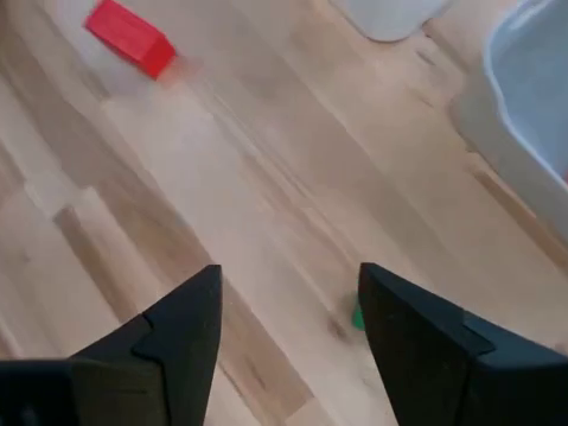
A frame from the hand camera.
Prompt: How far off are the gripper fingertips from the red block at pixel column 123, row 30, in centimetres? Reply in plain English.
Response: The Euclidean distance from the gripper fingertips to the red block at pixel column 123, row 30 is 26.0cm.

